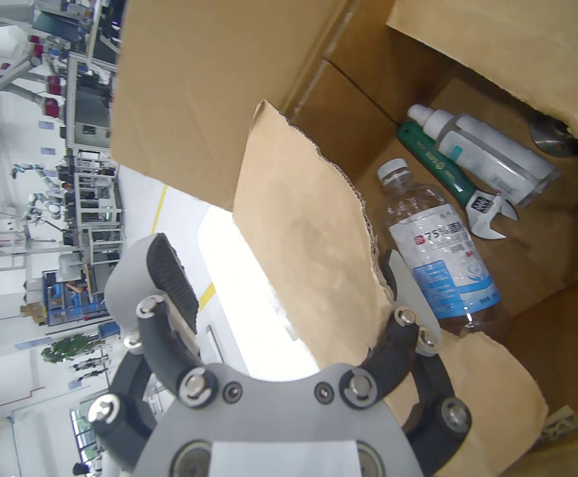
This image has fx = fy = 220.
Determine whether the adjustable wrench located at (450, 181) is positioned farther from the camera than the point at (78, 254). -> nope
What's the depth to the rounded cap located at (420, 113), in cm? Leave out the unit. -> 21.4
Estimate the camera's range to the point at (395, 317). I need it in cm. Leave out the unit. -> 8.0
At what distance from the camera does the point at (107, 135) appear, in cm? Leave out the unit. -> 274.1
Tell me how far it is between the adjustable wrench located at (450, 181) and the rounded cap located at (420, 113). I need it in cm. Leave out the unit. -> 7.7
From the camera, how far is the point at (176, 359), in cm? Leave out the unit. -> 6.5
